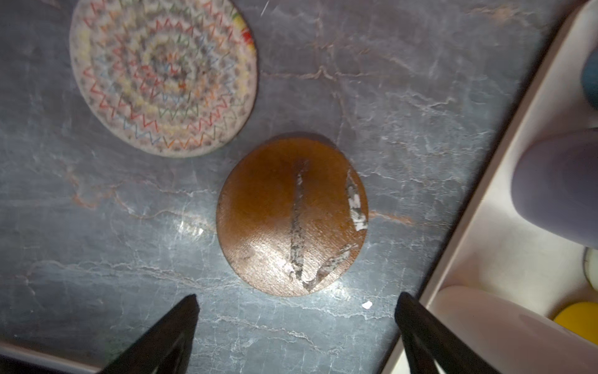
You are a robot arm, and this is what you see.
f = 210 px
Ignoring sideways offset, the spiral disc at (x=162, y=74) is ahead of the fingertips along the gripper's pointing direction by 8.3 cm.
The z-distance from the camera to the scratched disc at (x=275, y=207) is 14.8 cm.
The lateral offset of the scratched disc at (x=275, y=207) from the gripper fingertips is 1.5 cm left.
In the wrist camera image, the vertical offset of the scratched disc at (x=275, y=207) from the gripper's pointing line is 0.8 cm up.
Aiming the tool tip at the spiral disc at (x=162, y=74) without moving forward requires 8.3 cm left and 8.7 cm up.
